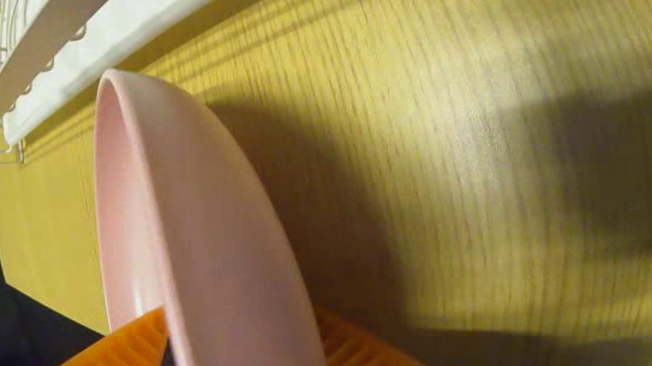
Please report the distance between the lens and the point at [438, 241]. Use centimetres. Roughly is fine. About 11 centimetres from the camera.
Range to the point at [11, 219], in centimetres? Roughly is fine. That's 37 centimetres.
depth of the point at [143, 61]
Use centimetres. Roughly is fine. The depth is 19 centimetres.
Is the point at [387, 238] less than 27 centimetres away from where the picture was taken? yes
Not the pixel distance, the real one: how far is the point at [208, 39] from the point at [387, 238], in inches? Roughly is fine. They're about 5 inches apart.
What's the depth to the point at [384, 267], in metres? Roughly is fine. I'd say 0.12 metres.
